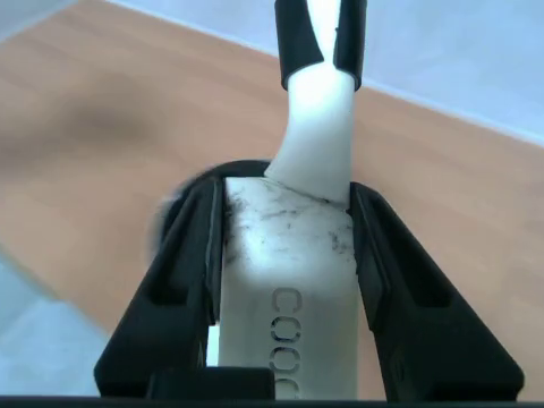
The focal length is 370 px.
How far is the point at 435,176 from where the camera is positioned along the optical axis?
1.909 feet

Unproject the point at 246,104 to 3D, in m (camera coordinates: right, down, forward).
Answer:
(-0.049, -0.187, 0.695)

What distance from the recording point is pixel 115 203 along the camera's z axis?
1.812 ft

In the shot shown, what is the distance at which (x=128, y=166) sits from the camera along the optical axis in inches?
23.58

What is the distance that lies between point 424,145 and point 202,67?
469 mm

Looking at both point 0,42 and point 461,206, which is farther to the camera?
point 0,42

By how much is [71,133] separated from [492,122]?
0.751 metres

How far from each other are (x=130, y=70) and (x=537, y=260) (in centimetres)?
78.9

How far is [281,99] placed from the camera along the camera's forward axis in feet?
2.316

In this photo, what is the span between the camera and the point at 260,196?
0.397 ft

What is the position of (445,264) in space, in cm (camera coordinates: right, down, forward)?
(22.6, 7.9, 49.0)

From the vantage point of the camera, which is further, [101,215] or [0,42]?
[0,42]

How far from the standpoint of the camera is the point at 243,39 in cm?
83.8

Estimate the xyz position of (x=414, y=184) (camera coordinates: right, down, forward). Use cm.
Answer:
(21.5, -3.0, 56.9)

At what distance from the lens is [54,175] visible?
58.9cm

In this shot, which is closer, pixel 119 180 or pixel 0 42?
pixel 119 180

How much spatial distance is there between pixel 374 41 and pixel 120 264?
57.6 cm

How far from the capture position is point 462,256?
1.637ft

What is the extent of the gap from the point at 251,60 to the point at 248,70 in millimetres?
39

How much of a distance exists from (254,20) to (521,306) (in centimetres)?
70.4

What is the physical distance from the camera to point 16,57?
2.689 ft
